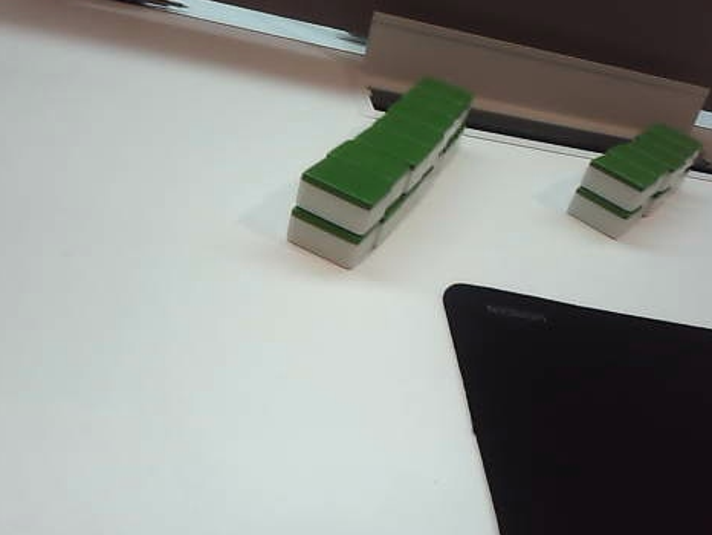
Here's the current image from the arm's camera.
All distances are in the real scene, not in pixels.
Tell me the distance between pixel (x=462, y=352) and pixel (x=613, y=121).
I'd say 48.7 cm.

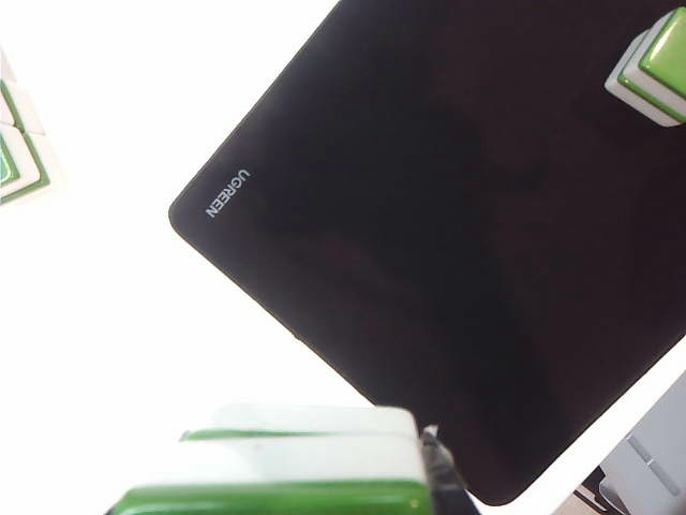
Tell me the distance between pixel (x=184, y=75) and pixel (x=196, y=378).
I'd say 19.0 cm.

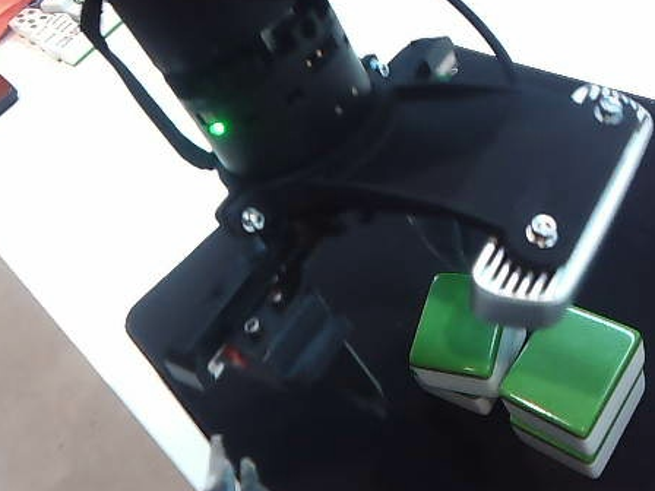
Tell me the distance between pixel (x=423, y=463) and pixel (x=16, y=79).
I'd say 66.7 cm.

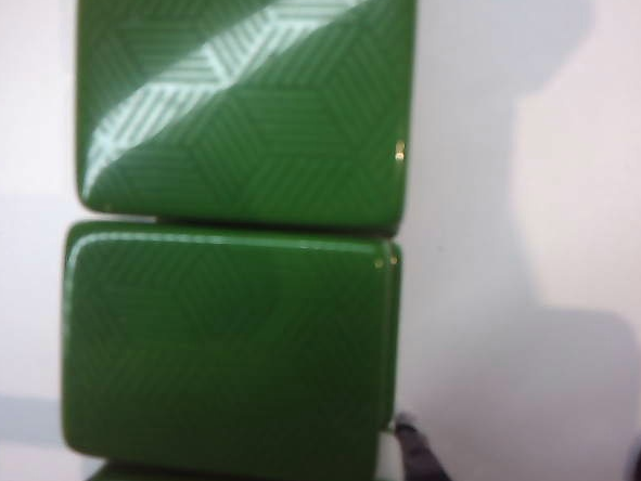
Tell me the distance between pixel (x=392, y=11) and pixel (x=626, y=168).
I'd say 6.6 cm.

